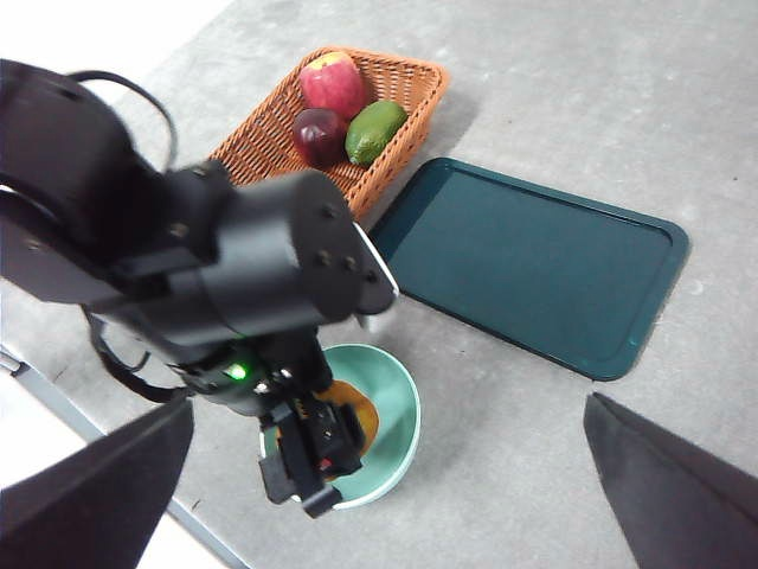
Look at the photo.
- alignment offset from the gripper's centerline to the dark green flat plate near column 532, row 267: 5.0 inches right, 3.4 inches down
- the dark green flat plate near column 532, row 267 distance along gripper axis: 13.5 inches
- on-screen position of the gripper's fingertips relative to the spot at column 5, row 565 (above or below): Above
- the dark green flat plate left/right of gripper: Right
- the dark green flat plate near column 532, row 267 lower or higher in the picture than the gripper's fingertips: Higher
